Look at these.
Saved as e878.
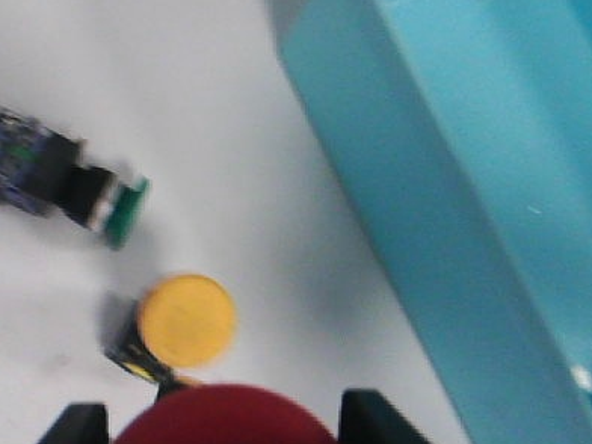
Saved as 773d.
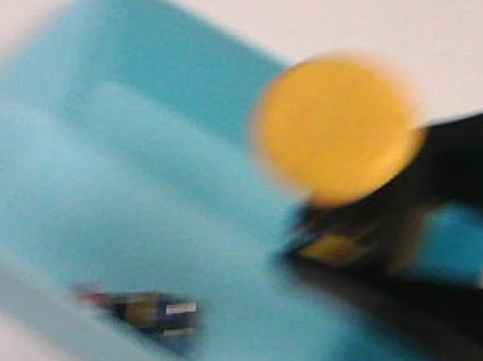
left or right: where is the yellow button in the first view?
Left.

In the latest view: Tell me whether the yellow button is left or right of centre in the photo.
Right.

